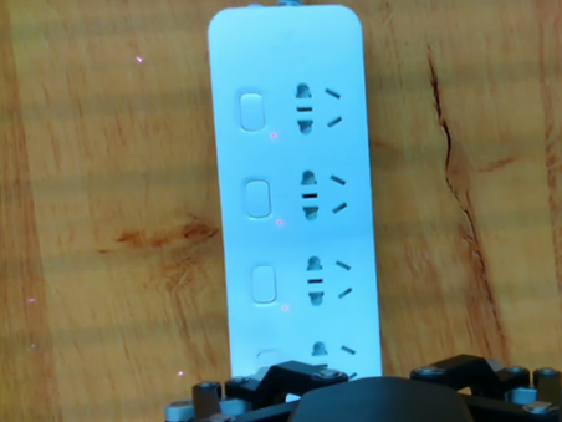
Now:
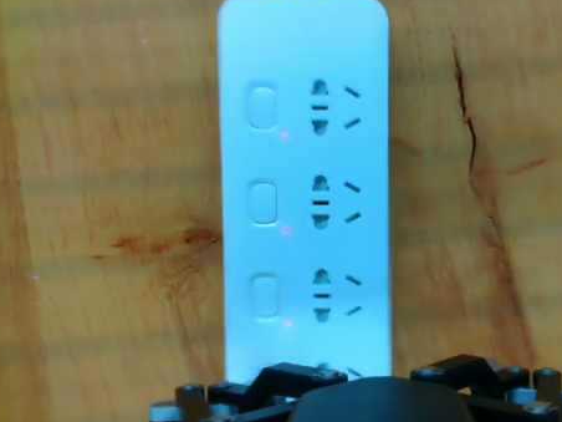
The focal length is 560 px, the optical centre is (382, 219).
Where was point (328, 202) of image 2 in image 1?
[316, 195]
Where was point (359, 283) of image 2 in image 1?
[349, 268]
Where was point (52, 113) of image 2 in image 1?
[60, 119]
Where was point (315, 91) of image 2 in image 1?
[299, 94]
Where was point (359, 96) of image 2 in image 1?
[339, 97]
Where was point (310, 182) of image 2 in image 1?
[299, 177]
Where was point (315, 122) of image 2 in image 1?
[300, 122]
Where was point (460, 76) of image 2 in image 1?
[435, 83]
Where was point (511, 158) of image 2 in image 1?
[483, 157]
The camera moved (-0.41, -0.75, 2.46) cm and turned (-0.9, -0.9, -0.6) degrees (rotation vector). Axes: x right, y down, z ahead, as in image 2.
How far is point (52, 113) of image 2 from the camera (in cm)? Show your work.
Same point in image 1: (60, 119)
Lens distortion: small
Corrected for the turn = (60, 119) rotated by (0.9, 0.9, 0.6) degrees = (72, 108)
Shift in x = 72 - 52 = 20 px
Pixels from centre = 72 - 382 = -310 px
Depth = (focal length * move right - pixels from centre * move ahead) / shift = (560 * (-0.41) - (-310) * 2.46) / 20 = (-229.6 - (-762.6)) / 20 = 533 / 20 = 26.6 cm
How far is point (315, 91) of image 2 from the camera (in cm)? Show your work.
Same point in image 1: (299, 94)
Lens distortion: small
Corrected for the turn = (299, 94) rotated by (0.9, 0.9, 0.6) degrees = (309, 84)
Shift in y = 84 - 91 = -7 px, too small to triangulate
Estimated depth ≈ 24.8 cm
